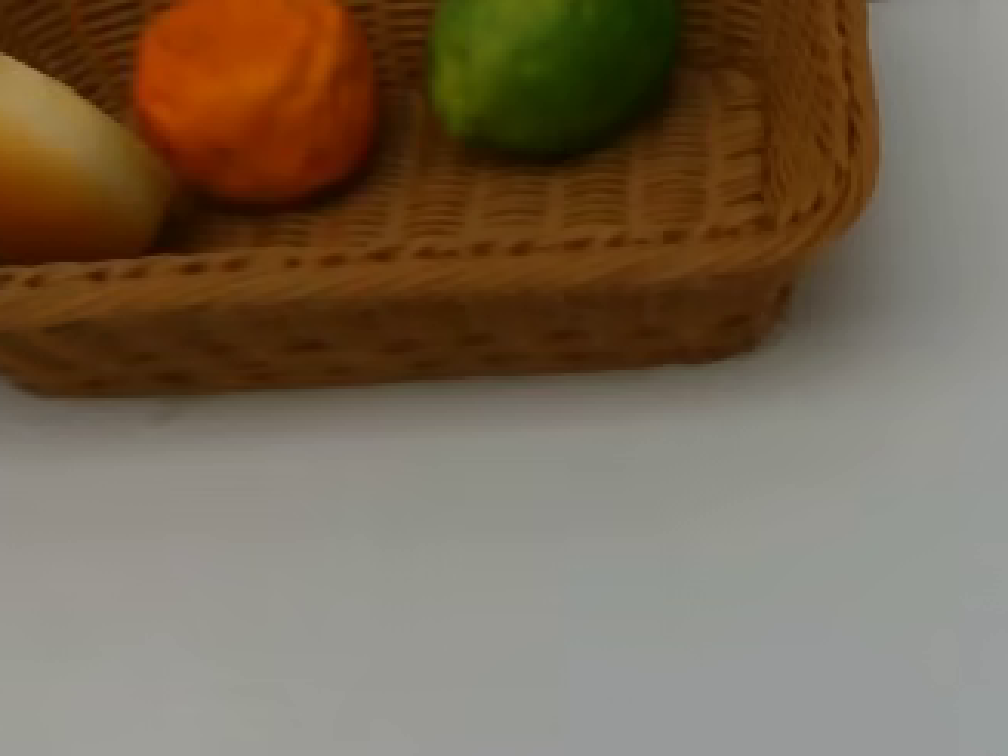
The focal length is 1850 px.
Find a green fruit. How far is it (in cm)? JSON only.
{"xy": [559, 16], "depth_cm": 58.0}
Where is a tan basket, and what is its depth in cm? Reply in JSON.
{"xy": [655, 248], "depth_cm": 49.0}
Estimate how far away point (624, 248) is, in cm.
49.3
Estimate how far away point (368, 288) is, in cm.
49.5
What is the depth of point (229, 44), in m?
0.58
